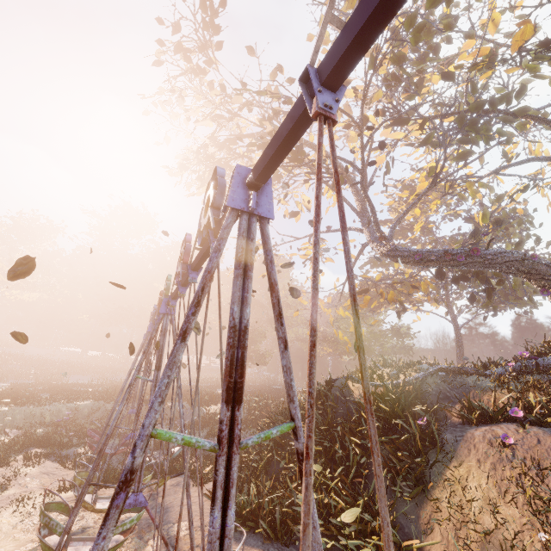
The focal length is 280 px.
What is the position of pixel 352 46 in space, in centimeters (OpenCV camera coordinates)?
(35, -103, 124)

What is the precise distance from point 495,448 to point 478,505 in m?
1.37

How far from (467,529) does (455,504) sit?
42 cm

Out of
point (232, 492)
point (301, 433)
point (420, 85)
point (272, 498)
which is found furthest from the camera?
point (420, 85)

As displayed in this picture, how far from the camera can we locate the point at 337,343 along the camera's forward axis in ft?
154

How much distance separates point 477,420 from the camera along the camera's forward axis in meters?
8.37

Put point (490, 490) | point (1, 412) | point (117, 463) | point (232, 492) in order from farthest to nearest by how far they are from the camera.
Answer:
point (1, 412)
point (117, 463)
point (490, 490)
point (232, 492)

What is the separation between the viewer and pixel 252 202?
88.0 inches

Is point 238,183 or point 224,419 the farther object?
point 238,183

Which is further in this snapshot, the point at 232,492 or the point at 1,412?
the point at 1,412

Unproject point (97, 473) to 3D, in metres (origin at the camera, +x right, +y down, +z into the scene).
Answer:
(-5.64, 6.29, 8.73)

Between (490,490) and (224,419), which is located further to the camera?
(490,490)

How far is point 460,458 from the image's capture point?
7.36 m

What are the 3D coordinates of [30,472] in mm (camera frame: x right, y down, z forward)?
(-10245, 8228, 11523)

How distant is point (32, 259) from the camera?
361 centimetres

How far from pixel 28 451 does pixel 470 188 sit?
95.4 feet

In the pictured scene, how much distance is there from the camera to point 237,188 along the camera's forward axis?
2.26 metres

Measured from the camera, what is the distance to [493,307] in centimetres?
2150

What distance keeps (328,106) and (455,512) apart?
922 cm

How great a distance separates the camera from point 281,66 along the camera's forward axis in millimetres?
14297

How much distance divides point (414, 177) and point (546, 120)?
704 centimetres

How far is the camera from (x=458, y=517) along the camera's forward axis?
21.2 ft

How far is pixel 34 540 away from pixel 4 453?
7980mm
